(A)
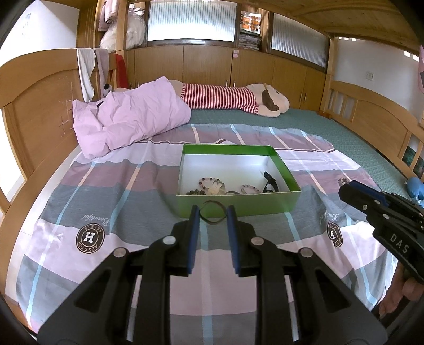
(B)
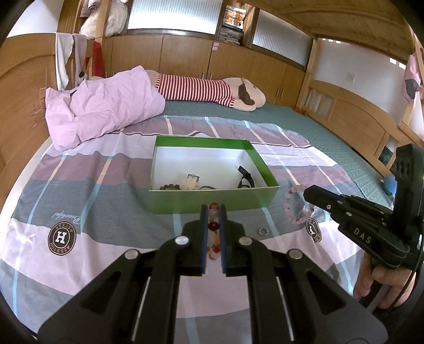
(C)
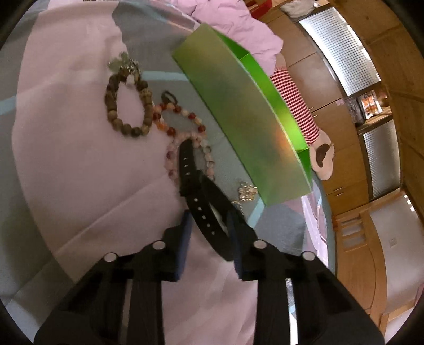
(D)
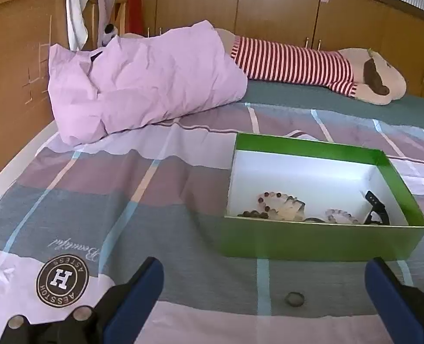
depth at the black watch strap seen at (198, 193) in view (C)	116 mm
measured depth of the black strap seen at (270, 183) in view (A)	437 mm
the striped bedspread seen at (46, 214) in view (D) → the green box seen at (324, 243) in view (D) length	418 mm
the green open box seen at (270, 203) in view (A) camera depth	333 mm
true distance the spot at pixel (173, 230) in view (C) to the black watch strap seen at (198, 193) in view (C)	33 mm
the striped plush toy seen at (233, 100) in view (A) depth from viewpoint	1020 mm
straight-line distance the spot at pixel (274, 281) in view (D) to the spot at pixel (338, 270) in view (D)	87 mm
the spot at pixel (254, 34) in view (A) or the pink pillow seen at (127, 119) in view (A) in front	The pink pillow seen at (127, 119) in view (A)
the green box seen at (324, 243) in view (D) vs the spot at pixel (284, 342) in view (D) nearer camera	The spot at pixel (284, 342) in view (D)
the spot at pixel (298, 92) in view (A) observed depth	1283 mm
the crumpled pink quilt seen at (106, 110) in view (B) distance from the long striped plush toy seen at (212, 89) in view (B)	716 mm
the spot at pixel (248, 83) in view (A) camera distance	1196 mm
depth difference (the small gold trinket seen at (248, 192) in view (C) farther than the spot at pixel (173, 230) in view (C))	91 mm
